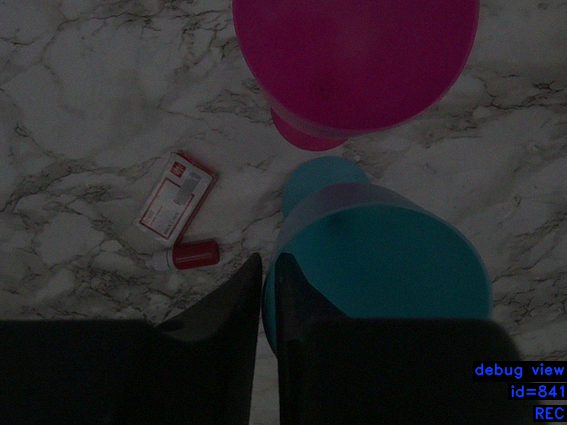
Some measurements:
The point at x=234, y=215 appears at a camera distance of 289 mm.
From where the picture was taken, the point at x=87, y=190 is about 288 mm away.
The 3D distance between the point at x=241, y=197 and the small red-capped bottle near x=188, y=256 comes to 63 mm.
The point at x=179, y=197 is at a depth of 273 mm.
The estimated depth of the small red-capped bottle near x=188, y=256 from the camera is 276 mm.
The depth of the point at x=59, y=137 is 283 mm.
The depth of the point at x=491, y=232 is 290 mm.
